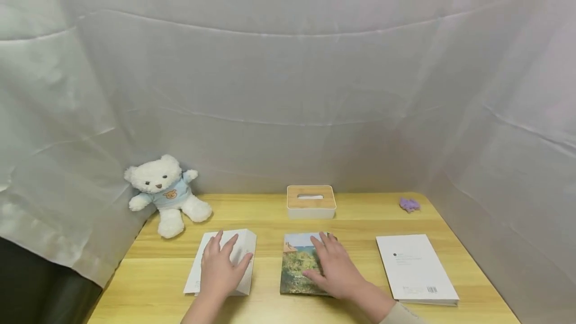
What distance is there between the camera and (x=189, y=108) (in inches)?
22.35

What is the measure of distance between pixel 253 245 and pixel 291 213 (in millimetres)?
165

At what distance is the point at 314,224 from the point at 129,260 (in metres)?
0.559

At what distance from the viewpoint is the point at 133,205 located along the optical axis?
0.652 m

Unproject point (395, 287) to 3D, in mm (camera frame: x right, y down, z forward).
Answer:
(278, 353, 548)

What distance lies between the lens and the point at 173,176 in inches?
27.24

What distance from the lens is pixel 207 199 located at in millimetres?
820

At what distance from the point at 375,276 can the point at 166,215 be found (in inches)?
26.01

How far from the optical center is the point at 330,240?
1.866ft

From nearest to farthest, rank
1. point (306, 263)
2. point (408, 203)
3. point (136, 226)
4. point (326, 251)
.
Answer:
1. point (326, 251)
2. point (306, 263)
3. point (136, 226)
4. point (408, 203)

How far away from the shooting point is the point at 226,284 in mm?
451

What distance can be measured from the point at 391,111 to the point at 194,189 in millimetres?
738

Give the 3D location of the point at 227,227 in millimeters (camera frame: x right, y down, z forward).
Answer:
(-201, 241, 718)

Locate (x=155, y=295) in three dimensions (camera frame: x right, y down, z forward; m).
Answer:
(-0.337, 0.376, 0.549)

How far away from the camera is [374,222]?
0.727m

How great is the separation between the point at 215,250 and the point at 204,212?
9.76 inches

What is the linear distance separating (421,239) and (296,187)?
419mm

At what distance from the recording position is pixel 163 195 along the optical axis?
696 mm

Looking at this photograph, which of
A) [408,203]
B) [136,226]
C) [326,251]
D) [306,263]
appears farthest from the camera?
[408,203]

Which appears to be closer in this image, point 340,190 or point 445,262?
point 445,262

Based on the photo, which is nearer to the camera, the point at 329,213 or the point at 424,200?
the point at 329,213

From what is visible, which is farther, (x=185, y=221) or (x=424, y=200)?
(x=424, y=200)

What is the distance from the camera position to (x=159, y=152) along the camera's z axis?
26.21 inches
